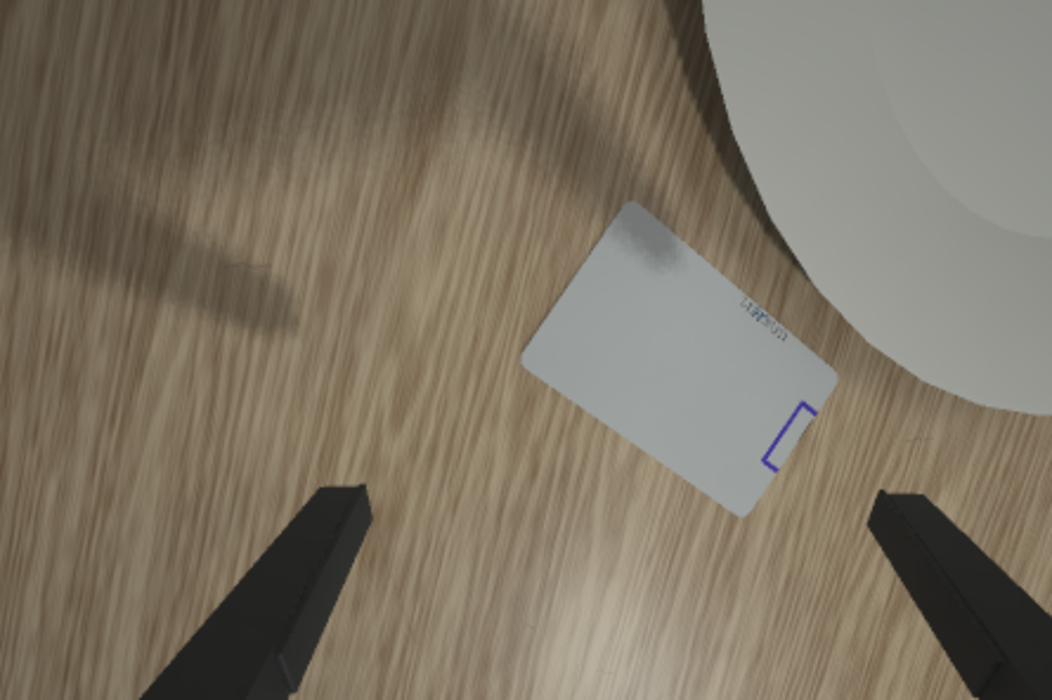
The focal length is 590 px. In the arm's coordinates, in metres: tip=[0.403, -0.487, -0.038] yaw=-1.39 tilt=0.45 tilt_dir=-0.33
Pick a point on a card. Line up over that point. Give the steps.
Card: at (679, 360)
Where the gripper would land: (562, 445)
Offset right in the picture ≈ 0.034 m
Offset up in the picture ≈ 0.024 m
Picture right, in the arm's axes = (cos(yaw), sin(yaw)) = (cos(-1.39), sin(-1.39)) = (0.180, -0.984)
Picture up, in the arm's axes = (-sin(yaw), cos(yaw)) = (0.984, 0.180)
Move = offset right × picture right + offset up × picture up = 0.034 × (0.180, -0.984) + 0.024 × (0.984, 0.180) = (0.030, -0.029) m
Target = tip + move = (0.403, -0.487) + (0.030, -0.029) = (0.433, -0.516) m
Length of the move = √(0.030² + (-0.029)²) = 0.042 m
Already lined up (within 0.02 m)? 0.042 ≥ 0.02, so no
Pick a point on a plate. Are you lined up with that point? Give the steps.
Plate: at (975, 161)
Where the gripper would land: (562, 445)
Offset right in the picture ≈ 0.126 m
Offset up in the picture ≈ 0.085 m
Picture right, in the arm's axes = (cos(yaw), sin(yaw)) = (cos(-1.39), sin(-1.39)) = (0.180, -0.984)
Picture up, in the arm's axes = (-sin(yaw), cos(yaw)) = (0.984, 0.180)
Move = offset right × picture right + offset up × picture up = 0.126 × (0.180, -0.984) + 0.085 × (0.984, 0.180) = (0.106, -0.109) m
Target = tip + move = (0.403, -0.487) + (0.106, -0.109) = (0.509, -0.596) m
Length of the move = √(0.106² + (-0.109)²) = 0.152 m
Lined up (within 0.02 m)? 0.152 ≥ 0.02, so no
